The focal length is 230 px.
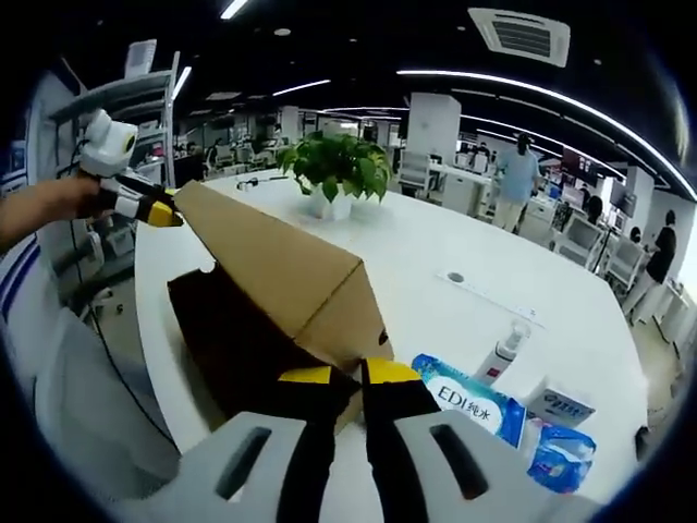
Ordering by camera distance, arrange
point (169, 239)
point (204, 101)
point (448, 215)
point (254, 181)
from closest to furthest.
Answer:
1. point (169, 239)
2. point (448, 215)
3. point (254, 181)
4. point (204, 101)

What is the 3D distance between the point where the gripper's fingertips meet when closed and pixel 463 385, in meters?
0.185

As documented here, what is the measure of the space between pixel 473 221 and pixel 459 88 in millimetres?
4985

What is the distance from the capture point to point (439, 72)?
9.202ft

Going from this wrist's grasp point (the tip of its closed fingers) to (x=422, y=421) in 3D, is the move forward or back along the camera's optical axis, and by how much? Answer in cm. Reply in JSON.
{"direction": "back", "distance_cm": 7.4}

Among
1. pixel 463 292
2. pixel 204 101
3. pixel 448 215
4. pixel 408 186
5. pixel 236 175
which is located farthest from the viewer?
pixel 204 101

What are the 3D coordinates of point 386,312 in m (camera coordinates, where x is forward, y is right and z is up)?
(0.389, 0.063, -0.095)

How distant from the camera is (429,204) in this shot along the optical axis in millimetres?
1039

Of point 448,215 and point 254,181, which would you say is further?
point 254,181

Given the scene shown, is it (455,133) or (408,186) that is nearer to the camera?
(408,186)

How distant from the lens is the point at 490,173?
4305 millimetres

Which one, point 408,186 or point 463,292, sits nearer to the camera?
point 463,292

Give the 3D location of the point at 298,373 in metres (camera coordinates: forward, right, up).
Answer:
(0.091, -0.022, -0.051)

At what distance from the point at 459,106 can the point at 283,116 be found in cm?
487.5

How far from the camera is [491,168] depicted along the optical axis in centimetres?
427.9

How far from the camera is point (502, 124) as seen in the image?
439.7 cm

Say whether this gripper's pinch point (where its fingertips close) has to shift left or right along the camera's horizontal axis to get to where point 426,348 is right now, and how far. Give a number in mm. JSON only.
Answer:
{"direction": "right", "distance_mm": 106}

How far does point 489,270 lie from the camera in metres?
0.534

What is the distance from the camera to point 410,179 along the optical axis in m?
3.160

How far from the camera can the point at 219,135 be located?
4.984m

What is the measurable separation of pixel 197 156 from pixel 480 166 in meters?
5.395

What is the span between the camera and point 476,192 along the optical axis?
2769 mm

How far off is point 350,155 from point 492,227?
2.259 ft

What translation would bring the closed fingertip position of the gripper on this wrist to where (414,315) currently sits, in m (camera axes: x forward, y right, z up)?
(0.257, 0.102, -0.047)

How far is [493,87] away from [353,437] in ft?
17.695

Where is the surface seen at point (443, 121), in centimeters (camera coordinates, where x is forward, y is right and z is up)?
(448.2, 225.9, 327.0)

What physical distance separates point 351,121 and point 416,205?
6076 mm
